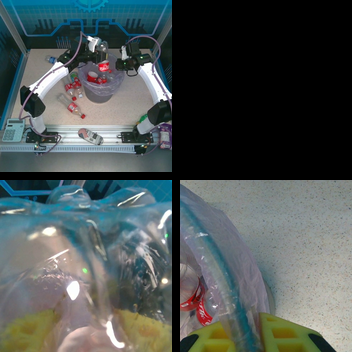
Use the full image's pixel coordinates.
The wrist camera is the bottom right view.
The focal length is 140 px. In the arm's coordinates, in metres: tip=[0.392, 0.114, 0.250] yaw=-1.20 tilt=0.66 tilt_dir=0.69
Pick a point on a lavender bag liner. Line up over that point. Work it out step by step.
Lavender bag liner: pixel (242, 270)
Where the gripper would land: (277, 299)
Offset right in the picture ≈ 0.001 m
Offset up in the picture ≈ 0.031 m
Picture right, in the arm's axes = (cos(yaw), sin(yaw)) = (cos(-1.20), sin(-1.20)) = (0.362, -0.932)
Picture up, in the arm's axes = (-sin(yaw), cos(yaw)) = (0.932, 0.362)
Move = offset right · picture right + offset up · picture up = 0.001 · (0.362, -0.932) + 0.031 · (0.932, 0.362) = (0.029, 0.010) m
Target = tip + move = (0.392, 0.114) + (0.029, 0.010) = (0.421, 0.124) m
Distance to move = √(0.029² + 0.010²) = 0.031 m
Already lined up (within 0.02 m)? 0.031 ≥ 0.02, so no
